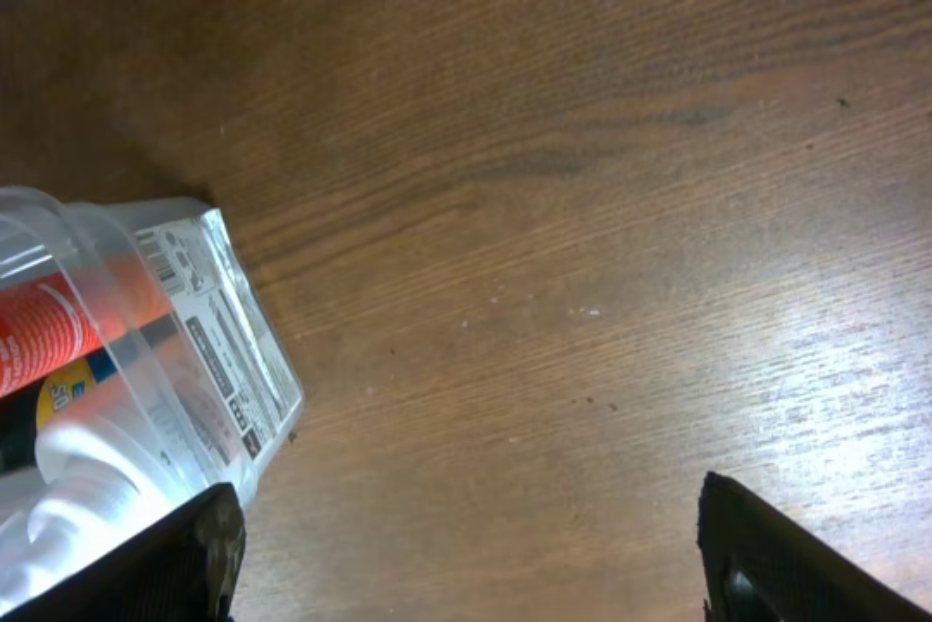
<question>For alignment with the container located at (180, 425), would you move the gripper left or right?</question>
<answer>left</answer>
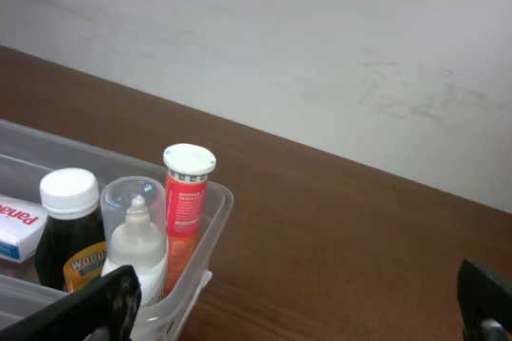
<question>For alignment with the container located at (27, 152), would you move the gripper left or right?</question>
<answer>left</answer>
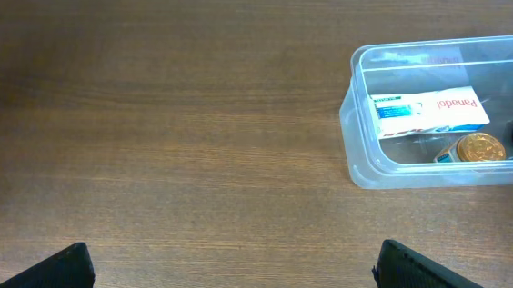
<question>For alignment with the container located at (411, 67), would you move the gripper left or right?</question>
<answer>right</answer>
